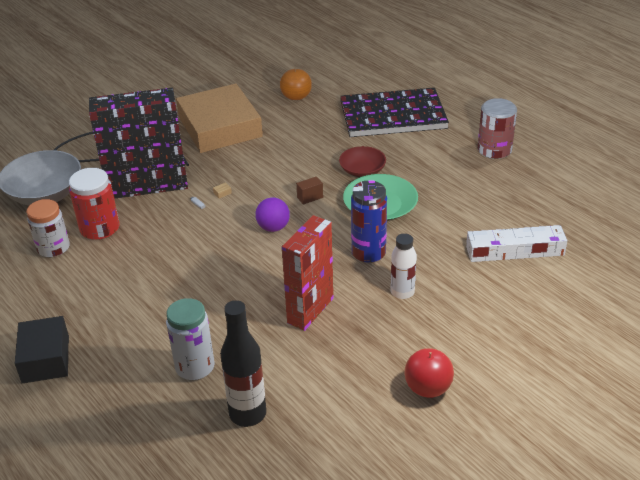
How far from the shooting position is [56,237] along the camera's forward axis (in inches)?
68.34

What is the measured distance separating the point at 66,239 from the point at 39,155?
27.7cm

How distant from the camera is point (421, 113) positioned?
2084 mm

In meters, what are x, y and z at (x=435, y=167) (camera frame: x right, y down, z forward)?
(0.244, -0.153, 1.952)

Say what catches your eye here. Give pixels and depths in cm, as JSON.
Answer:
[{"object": "bowl", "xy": [39, 176], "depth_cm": 194.9}]

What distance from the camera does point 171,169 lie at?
6.169 ft

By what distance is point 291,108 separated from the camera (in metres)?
2.15

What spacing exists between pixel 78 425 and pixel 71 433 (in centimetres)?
1.7

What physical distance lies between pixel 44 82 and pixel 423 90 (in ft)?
3.05

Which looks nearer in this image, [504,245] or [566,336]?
[566,336]

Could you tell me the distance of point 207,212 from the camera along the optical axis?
1.86 metres

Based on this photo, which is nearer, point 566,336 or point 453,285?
point 566,336

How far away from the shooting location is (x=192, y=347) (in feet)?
4.80

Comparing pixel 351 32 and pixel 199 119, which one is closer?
pixel 199 119

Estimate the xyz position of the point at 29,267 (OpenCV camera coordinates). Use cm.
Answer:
(-55.0, 5.2, 174.5)

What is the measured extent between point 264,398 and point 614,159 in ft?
3.20

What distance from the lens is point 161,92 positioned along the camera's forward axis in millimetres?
1812

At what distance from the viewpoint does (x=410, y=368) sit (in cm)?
144.7
